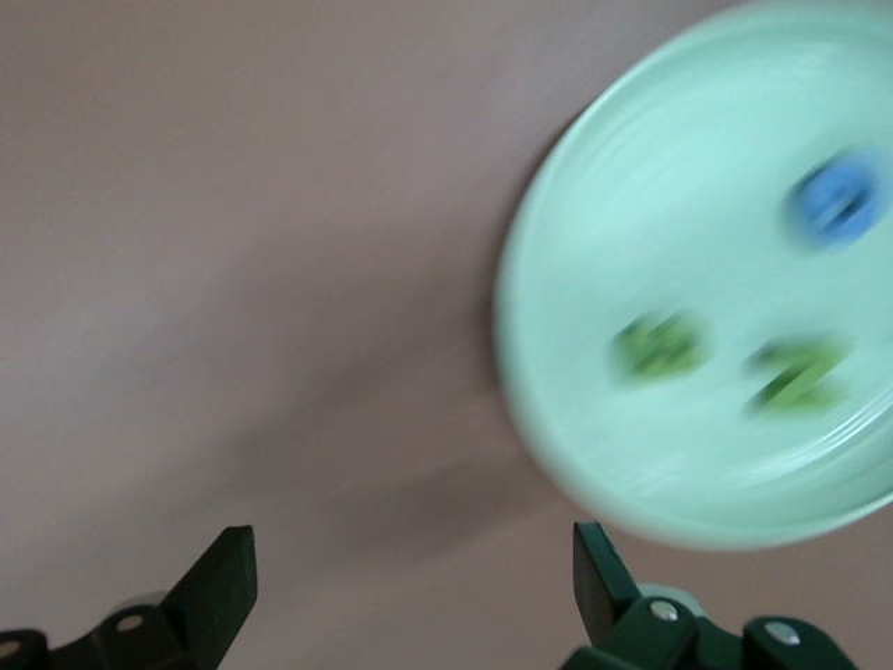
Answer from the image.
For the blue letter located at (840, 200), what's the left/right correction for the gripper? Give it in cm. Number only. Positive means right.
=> +16.1
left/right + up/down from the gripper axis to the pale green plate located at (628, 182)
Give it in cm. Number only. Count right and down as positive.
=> (+8.0, -11.3)
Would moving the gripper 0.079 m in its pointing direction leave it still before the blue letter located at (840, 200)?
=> No.
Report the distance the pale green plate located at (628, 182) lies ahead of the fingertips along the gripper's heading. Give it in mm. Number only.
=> 54
